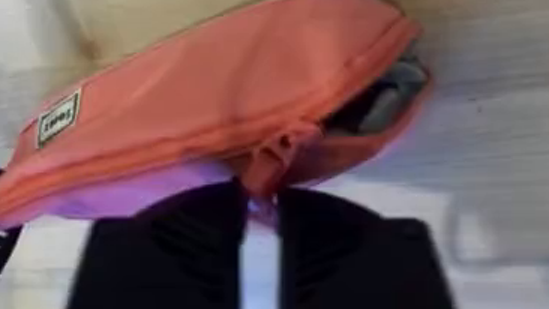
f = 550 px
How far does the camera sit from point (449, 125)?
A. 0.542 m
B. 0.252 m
B
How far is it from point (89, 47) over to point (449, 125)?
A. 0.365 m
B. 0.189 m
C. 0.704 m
B
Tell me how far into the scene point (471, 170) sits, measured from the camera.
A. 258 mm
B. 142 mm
A
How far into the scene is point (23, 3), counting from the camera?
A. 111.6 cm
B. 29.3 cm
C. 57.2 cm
B
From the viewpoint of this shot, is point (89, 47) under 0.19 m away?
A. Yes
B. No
B
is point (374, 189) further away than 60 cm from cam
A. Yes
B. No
B
